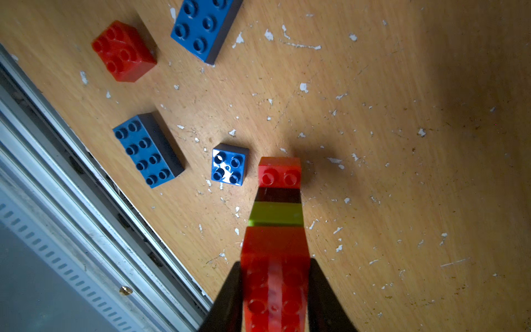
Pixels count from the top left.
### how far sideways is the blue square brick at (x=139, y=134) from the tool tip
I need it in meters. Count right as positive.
-0.122

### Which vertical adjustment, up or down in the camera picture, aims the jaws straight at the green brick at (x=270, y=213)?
up

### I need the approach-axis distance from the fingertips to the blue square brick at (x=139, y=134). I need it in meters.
0.103

